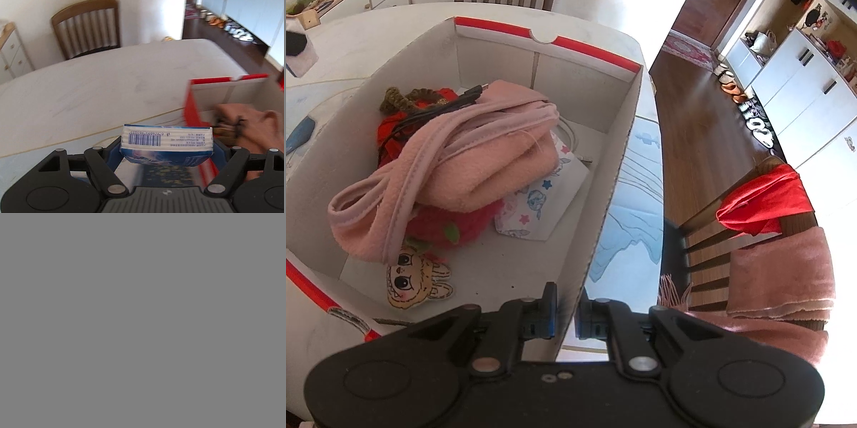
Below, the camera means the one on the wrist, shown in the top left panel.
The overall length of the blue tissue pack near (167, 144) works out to 7 centimetres.
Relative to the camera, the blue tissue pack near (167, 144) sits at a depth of 12 centimetres.
